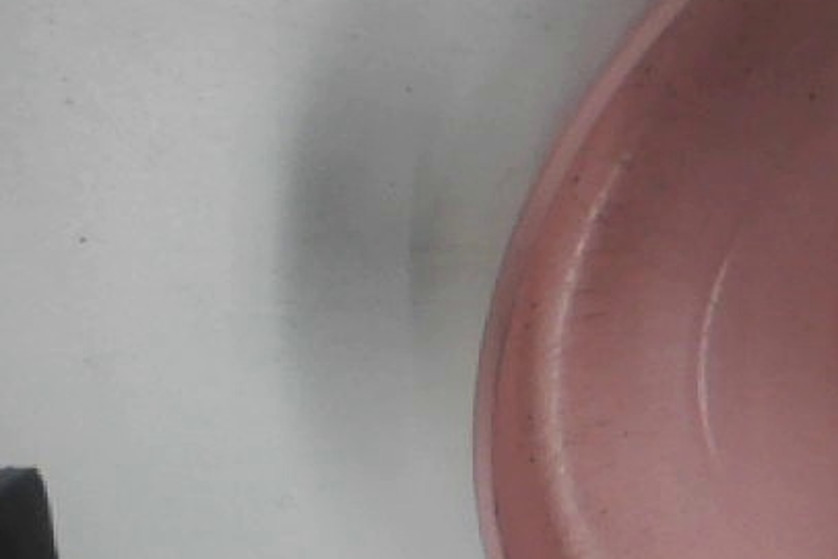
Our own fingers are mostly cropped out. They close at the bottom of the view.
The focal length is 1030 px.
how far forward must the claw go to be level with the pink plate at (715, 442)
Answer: Looks like 2.7 inches.
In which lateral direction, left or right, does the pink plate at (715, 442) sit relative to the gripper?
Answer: Pretty sure it's right.
